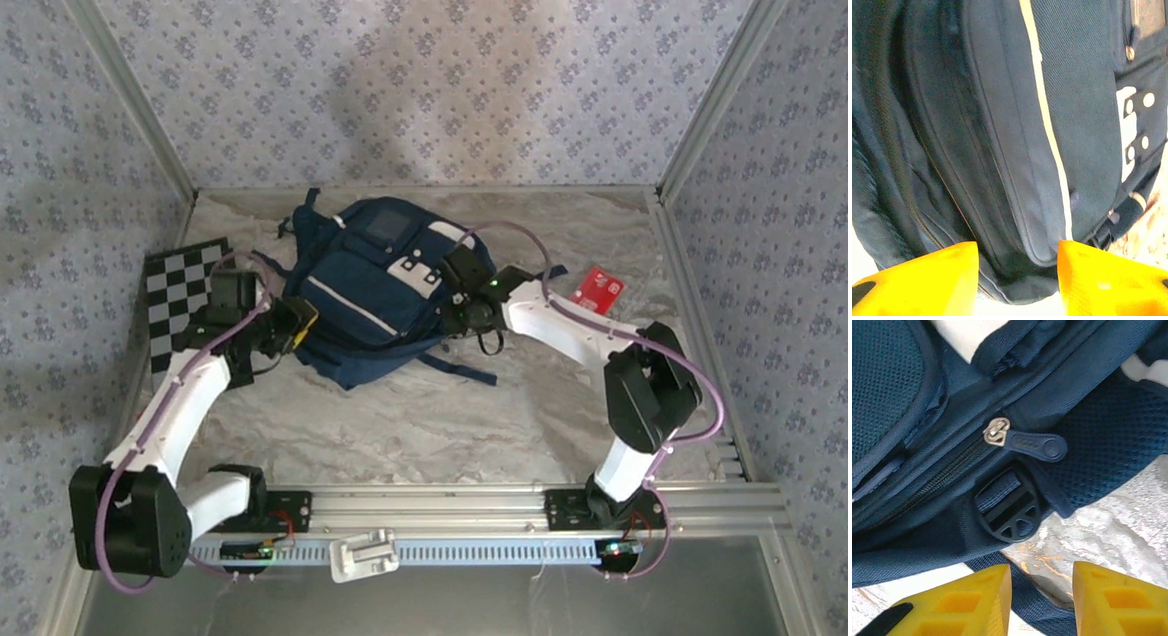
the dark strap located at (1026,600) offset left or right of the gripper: left 11 mm
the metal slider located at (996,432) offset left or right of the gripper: left 23 mm
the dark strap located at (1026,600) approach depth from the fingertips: 62 mm
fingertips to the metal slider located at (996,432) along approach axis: 57 mm
